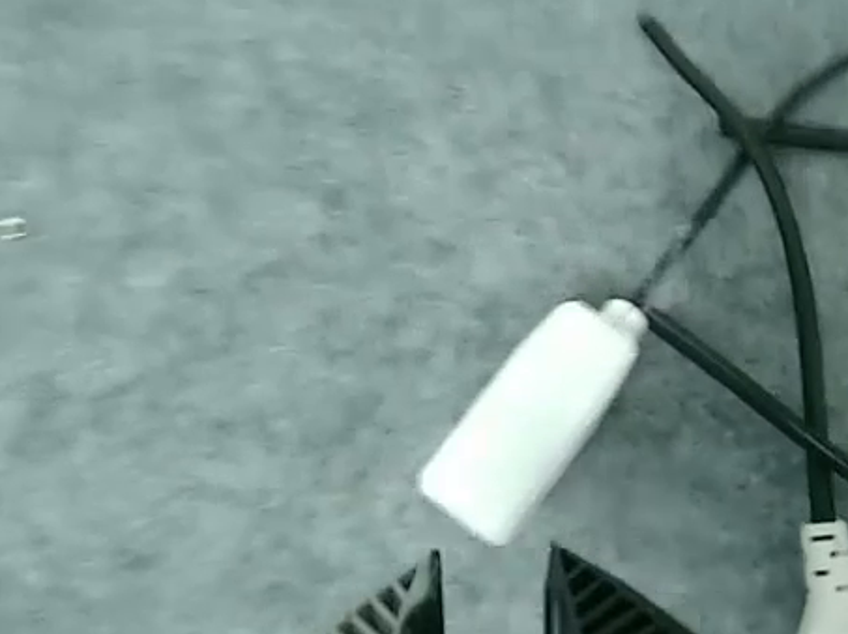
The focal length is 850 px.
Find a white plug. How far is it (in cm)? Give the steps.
Location: (549, 395)
Opposite edges: (494, 374), (585, 443)
Apparent size = sqrt((585 - 494)^2 + (443 - 374)^2) = 114 px
True size: about 1.9 cm
Depth = focal length * true size / apparent size = 850 * 1.9 / 114 = 14.2 cm
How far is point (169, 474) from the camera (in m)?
0.167
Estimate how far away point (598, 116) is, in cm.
17.0
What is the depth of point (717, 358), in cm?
16.4
